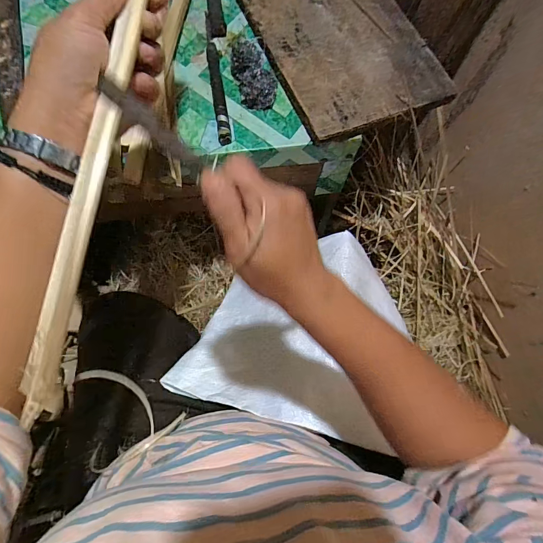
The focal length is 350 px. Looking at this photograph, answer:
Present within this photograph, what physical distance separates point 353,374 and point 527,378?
0.585 metres

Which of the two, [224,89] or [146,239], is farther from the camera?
[146,239]

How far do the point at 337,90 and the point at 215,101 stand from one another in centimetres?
16.2

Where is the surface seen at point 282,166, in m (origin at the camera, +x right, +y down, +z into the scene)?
(0.015, -0.147, 0.490)

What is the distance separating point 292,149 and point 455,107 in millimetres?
348

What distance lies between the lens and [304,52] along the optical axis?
47.8 centimetres

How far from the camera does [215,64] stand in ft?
1.556

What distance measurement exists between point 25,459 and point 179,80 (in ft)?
1.509

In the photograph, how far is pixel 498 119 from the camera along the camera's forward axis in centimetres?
55.7

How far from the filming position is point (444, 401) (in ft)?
0.931

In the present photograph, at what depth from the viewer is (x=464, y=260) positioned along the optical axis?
2.224 feet

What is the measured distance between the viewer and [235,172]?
23.6cm

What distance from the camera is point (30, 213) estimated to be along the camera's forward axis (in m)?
0.234

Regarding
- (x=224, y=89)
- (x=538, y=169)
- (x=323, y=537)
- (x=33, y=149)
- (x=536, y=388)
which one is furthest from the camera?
(x=536, y=388)

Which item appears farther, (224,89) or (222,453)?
(224,89)

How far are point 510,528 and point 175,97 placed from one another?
54.2 centimetres

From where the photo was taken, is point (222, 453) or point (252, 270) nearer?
point (252, 270)

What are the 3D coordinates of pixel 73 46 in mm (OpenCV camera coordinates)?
(-131, -149, 231)

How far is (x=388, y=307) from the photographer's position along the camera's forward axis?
56.4 centimetres

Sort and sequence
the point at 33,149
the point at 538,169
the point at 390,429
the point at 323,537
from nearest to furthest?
the point at 323,537 < the point at 33,149 < the point at 390,429 < the point at 538,169

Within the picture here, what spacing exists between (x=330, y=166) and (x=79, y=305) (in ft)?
1.589

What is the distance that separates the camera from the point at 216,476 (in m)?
0.269

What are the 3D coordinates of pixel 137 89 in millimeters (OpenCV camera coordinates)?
(-103, -140, 268)
